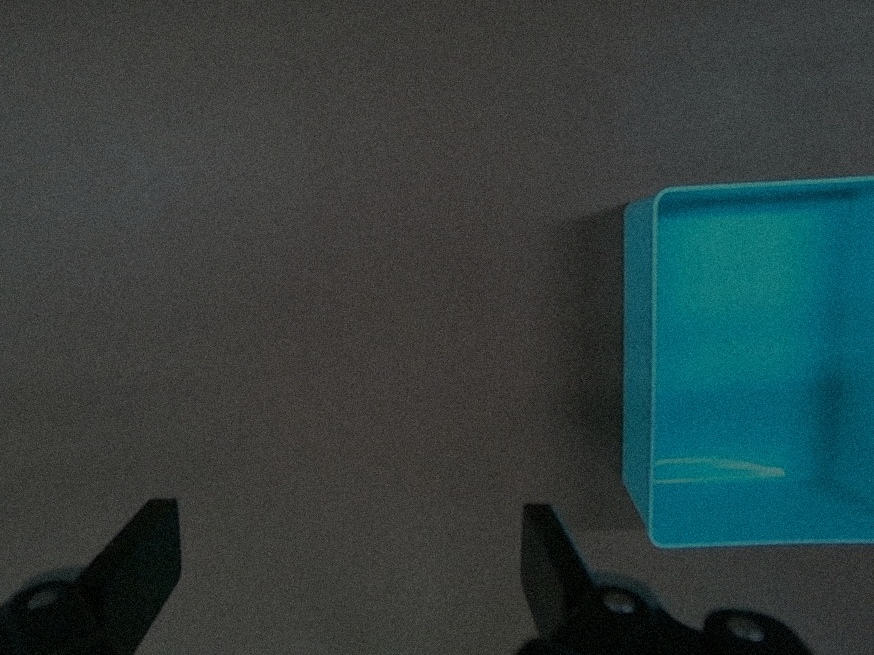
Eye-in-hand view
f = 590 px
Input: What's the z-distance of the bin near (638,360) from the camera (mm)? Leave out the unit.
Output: 532
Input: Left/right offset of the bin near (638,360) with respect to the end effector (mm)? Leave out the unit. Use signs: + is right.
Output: 238
